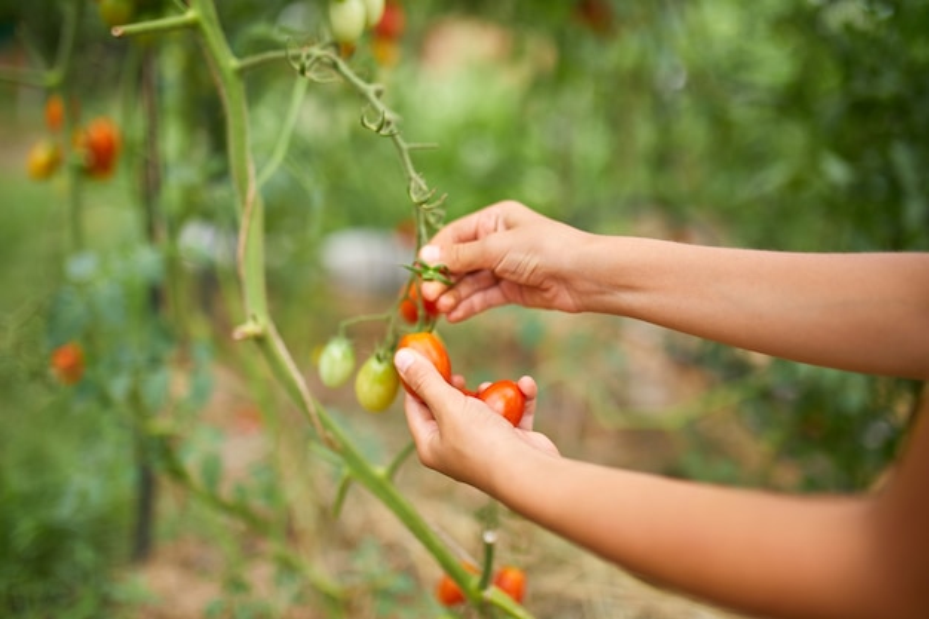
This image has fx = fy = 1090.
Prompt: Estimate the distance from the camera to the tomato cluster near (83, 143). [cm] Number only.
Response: 102.7

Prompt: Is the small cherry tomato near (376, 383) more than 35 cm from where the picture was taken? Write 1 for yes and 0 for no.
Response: 1

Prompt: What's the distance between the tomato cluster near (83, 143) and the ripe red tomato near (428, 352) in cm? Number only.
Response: 50.8

